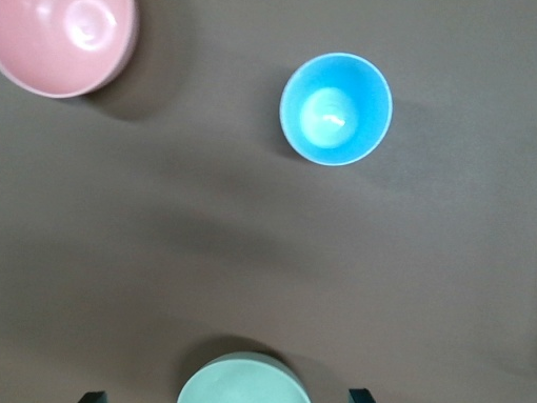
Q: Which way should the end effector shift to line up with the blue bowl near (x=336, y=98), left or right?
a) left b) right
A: b
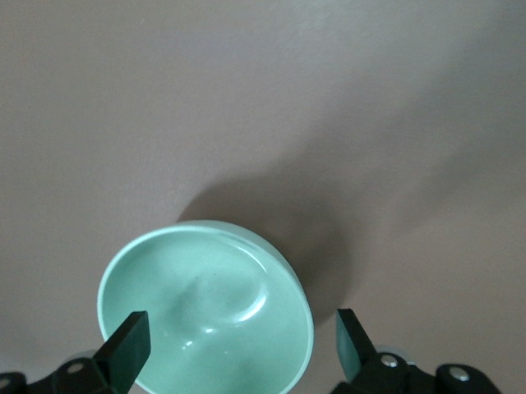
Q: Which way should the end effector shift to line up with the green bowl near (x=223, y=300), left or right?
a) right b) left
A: b
